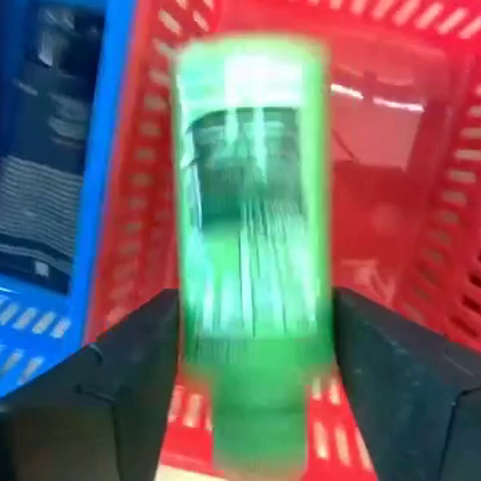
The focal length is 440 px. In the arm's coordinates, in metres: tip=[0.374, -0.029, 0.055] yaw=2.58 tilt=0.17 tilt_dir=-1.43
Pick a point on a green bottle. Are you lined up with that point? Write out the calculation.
Green bottle: pixel (249, 78)
Going straight down, the gripper lands at: (264, 314)
Offset right in the image ≈ -0.004 m
Offset up in the image ≈ 0.055 m
Image right, in the arm's axes = (cos(yaw), sin(yaw)) = (cos(2.58), sin(2.58)) = (-0.846, 0.533)
Image up, in the arm's axes = (-sin(yaw), cos(yaw)) = (-0.533, -0.846)
Move = offset right × image right + offset up × image up = -0.004 × (-0.846, 0.533) + 0.055 × (-0.533, -0.846) = (-0.026, -0.049) m
Goal = tip + move = (0.374, -0.029) + (-0.026, -0.049) = (0.348, -0.078) m
Distance to move = √((-0.026)² + (-0.049)²) = 0.055 m
Lined up (within 0.02 m)? 0.055 ≥ 0.02, so no
